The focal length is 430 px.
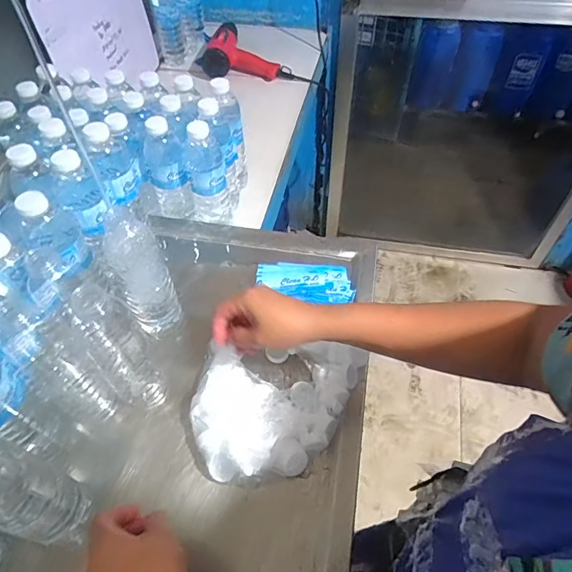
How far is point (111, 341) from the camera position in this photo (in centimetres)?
54.1

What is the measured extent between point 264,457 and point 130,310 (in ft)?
0.84

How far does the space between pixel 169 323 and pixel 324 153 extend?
1.08m

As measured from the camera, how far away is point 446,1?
3.488ft

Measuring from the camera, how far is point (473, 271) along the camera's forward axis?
1734mm

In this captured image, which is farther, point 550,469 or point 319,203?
point 319,203

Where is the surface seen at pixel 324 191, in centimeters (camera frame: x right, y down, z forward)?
(15.2, -37.0, 168.2)

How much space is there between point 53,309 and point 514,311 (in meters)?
0.50

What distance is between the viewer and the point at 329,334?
448 mm

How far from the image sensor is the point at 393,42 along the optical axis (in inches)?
74.49

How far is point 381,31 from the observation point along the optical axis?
5.955 feet

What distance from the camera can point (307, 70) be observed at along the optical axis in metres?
1.32

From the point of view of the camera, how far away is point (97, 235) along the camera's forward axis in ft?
1.85

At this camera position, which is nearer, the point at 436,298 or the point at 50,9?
the point at 50,9

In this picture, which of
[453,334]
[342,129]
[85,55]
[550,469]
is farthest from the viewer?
[342,129]

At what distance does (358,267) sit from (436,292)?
1.13 m

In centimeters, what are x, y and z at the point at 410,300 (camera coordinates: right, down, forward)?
(48.4, 5.5, 166.9)

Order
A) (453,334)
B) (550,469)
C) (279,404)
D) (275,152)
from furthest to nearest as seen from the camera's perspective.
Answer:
1. (275,152)
2. (279,404)
3. (453,334)
4. (550,469)

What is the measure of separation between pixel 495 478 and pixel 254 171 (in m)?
1.07

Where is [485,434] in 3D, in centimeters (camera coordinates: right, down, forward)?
(61.4, 45.7, 132.6)

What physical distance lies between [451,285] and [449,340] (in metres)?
1.37

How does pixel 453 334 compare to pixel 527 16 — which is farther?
pixel 527 16

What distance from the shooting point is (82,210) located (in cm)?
54.9
